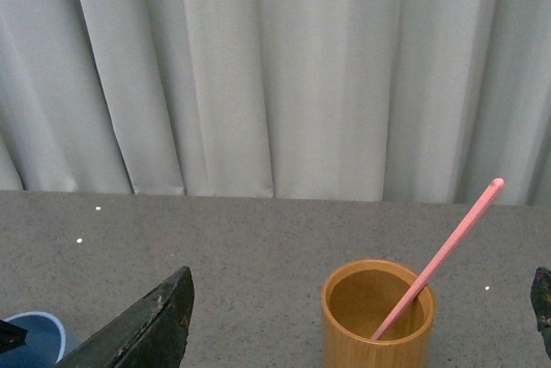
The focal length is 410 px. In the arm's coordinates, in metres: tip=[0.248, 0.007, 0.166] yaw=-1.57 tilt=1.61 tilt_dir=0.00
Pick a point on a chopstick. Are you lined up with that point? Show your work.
Chopstick: at (439, 256)
Spot straight below the gripper: below the picture
Gap right in the picture ≈ 0.073 m
Gap up in the picture ≈ 0.159 m
Picture right, in the arm's axes = (cos(yaw), sin(yaw)) = (cos(-1.57), sin(-1.57)) = (0.001, -1.000)
Picture up, in the arm's axes = (-sin(yaw), cos(yaw)) = (1.000, 0.001)
Move = gap right × picture right + gap up × picture up = 0.073 × (0.001, -1.000) + 0.159 × (1.000, 0.001) = (0.159, -0.073) m
Goal = tip + move = (0.248, 0.007) + (0.159, -0.073) = (0.407, -0.066) m
Length of the move = √(0.159² + (-0.073)²) = 0.175 m
Lined up (within 0.02 m)? 0.175 ≥ 0.02, so no
